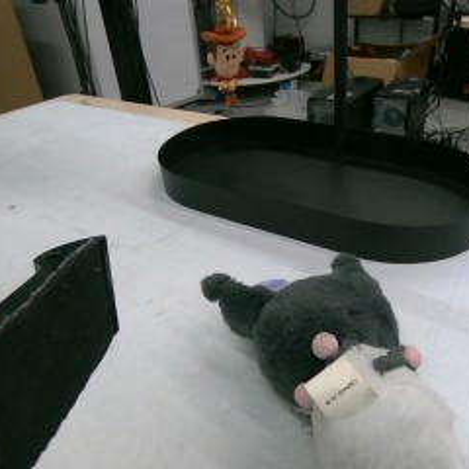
which way must the black tray at (391, 206) travel sideways to end up centred in the photo? -> left
Does the small paper tag have to move left or right to be centred horizontally in the picture? -> left
Please state whether the small paper tag is down or up from the grey plush toy in the image frame. -> down
Quick check: is the small paper tag less than 3cm wide? Reply YES or NO. -> YES.
With respect to the camera, is the small paper tag moved farther or closer when it's brought to the black tray at (391, 206)? -> farther
does moving the grey plush toy to the black tray at (391, 206) mean bringing it closer to the camera or farther from the camera? -> farther
